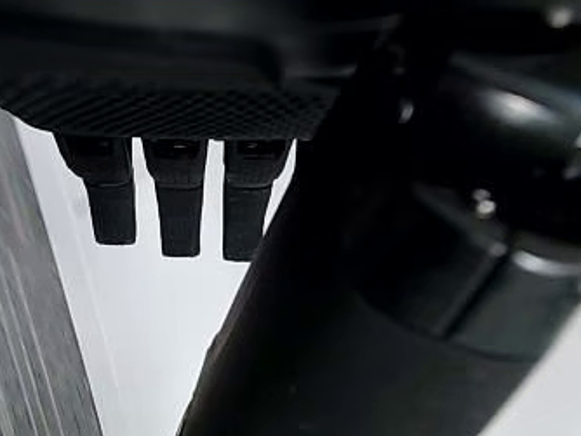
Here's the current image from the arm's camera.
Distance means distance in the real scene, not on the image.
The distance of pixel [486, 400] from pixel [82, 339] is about 60.8 cm.
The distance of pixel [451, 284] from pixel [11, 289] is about 62.4 cm.
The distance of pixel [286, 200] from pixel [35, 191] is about 63.5 cm.
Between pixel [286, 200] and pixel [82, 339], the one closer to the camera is pixel [286, 200].
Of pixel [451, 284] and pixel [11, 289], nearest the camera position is pixel [451, 284].
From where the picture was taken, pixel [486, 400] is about 5.0 cm away.
